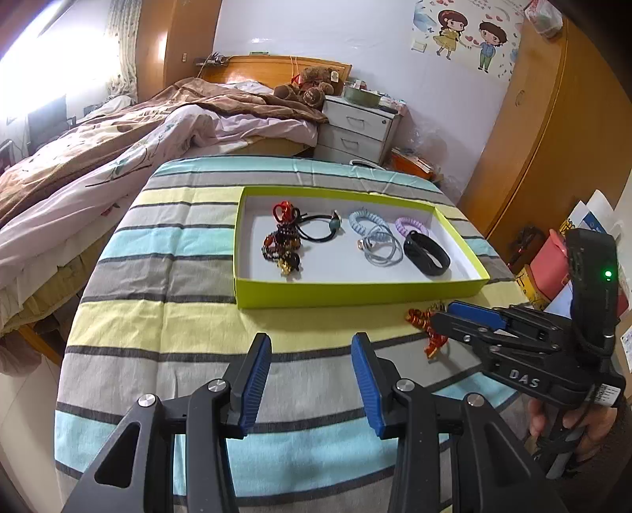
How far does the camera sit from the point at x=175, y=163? 346 millimetres.
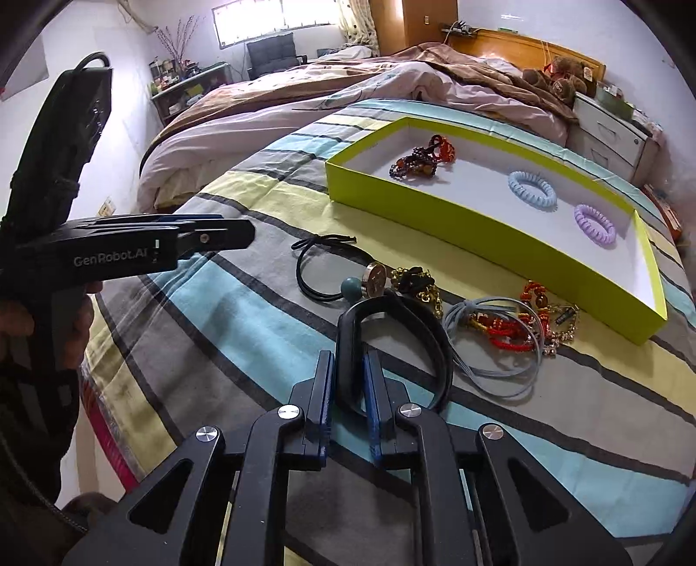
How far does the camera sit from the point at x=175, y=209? 622 millimetres.
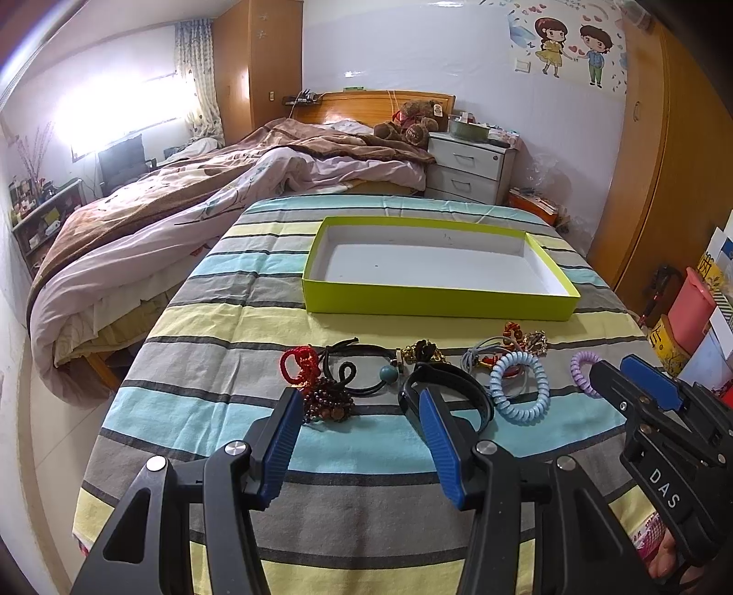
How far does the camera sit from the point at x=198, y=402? 173 millimetres.
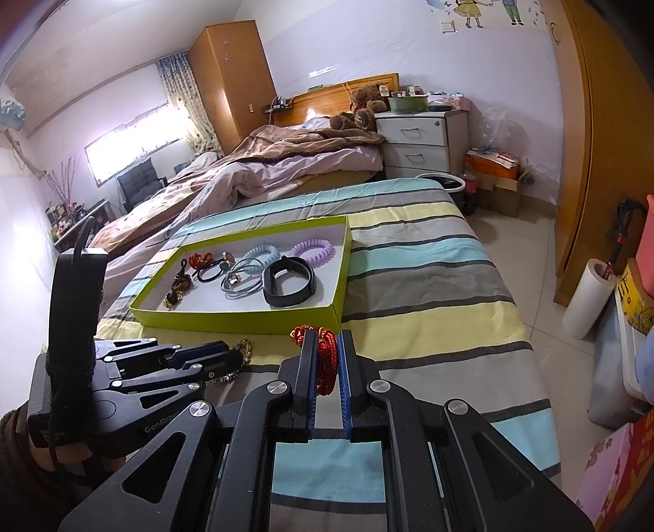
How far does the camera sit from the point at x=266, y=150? 1181 millimetres.
